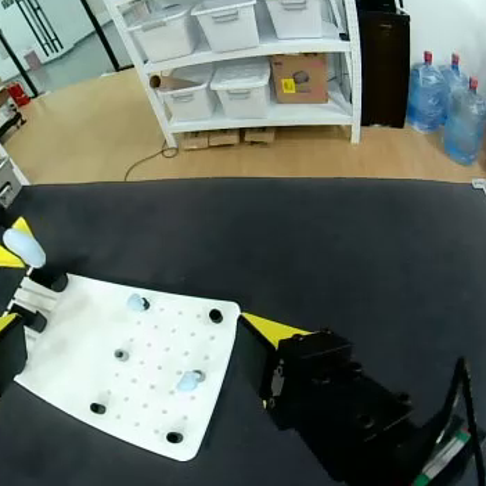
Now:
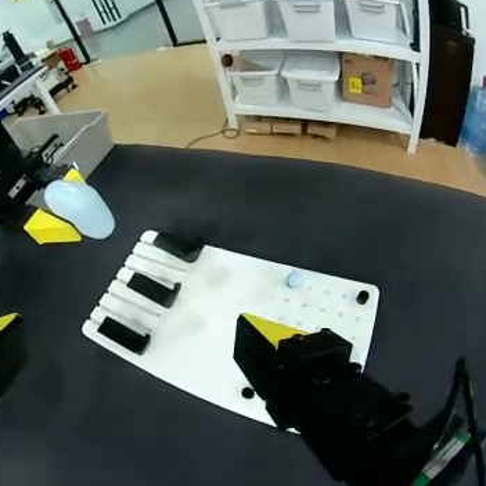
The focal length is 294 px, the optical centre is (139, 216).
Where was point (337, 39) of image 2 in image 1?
[261, 43]
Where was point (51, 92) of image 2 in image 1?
[0, 131]
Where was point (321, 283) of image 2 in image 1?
[174, 302]
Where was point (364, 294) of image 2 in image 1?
[216, 311]
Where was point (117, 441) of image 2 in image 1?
[10, 446]
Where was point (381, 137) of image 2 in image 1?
[322, 133]
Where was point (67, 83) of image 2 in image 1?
[16, 120]
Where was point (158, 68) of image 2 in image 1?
[102, 95]
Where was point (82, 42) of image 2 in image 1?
[29, 76]
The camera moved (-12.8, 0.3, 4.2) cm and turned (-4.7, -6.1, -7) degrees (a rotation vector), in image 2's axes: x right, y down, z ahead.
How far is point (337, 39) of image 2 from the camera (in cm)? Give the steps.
Match in image 1: (261, 43)
Lens distortion: too large to triangulate
Depth by eye ≈ 93.9 cm
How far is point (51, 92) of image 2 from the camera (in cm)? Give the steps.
Match in image 1: (0, 131)
Lens distortion: too large to triangulate
Depth by eye ≈ 334.4 cm
